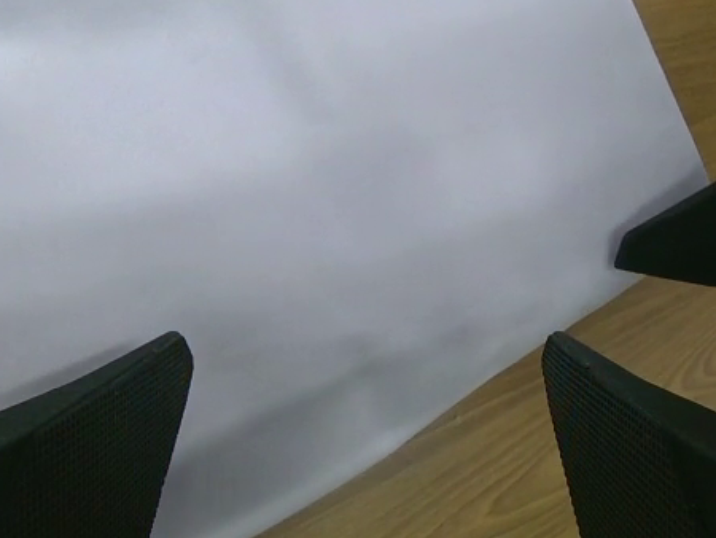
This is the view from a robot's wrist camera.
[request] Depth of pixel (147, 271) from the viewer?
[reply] 16.7 cm
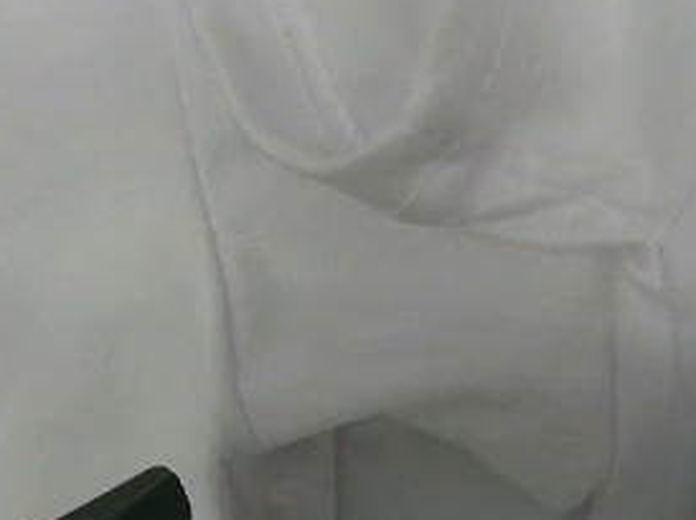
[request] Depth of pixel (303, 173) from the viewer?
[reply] 15.6 cm
